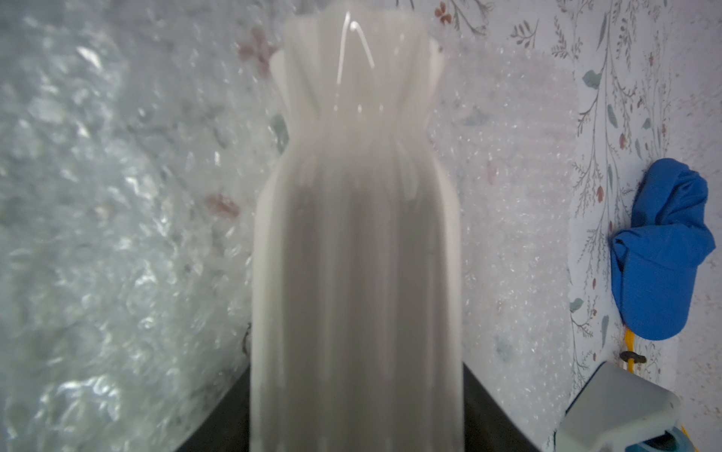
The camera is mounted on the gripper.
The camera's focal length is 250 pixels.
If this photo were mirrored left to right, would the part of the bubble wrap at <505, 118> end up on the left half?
yes
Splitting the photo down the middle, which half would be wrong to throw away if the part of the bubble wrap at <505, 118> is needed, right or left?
right
